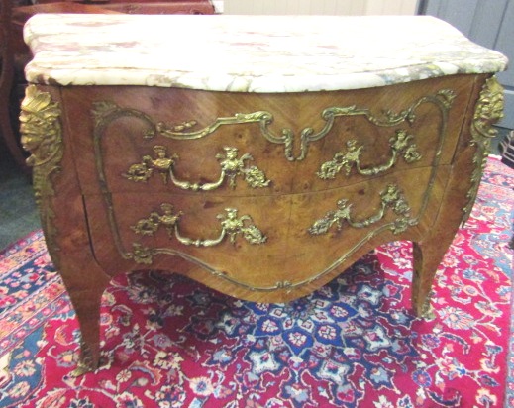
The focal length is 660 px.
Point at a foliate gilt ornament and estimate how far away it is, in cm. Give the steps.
Location: (42, 153)
Edges: (34, 85), (55, 261)
Size in the image = sqrt((55 - 34)**2 + (261 - 85)**2) = 177 px
Actual size ~ 39.4 cm
Depth = focal length * actual size / size in the image = 660 * 39.4 / 177 = 146.9 cm
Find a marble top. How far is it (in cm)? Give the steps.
Location: (251, 50)
Edges: (33, 50), (504, 57)
Size in the image = sqrt((504 - 33)**2 + (57 - 50)**2) = 471 px
Actual size ~ 115.7 cm
Depth = focal length * actual size / size in the image = 660 * 115.7 / 471 = 162.1 cm
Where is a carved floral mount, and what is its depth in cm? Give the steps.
Location: (226, 172)
Edges: (129, 167), (263, 172)
Size in the image = sqrt((263 - 129)**2 + (172 - 167)**2) = 134 px
Actual size ~ 31.7 cm
Depth = focal length * actual size / size in the image = 660 * 31.7 / 134 = 156.1 cm
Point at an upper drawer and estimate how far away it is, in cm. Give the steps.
Location: (259, 138)
Edges: (75, 144), (459, 129)
Size in the image = sqrt((459 - 75)**2 + (144 - 129)**2) = 384 px
Actual size ~ 89.8 cm
Depth = focal length * actual size / size in the image = 660 * 89.8 / 384 = 154.3 cm
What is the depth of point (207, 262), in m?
1.720
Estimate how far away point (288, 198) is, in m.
1.627
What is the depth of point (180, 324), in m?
2.079
